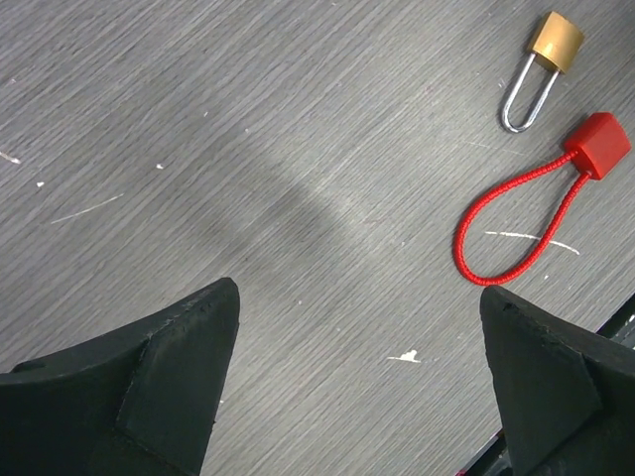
Question: Which thirds line could the brass padlock at 558,39 reach without crossing the centre of the frame: right or left?
Answer: right

Question: Where would you grab the brass padlock at 558,39, its right or left side, to pull it in toward the middle of the image?
Answer: left

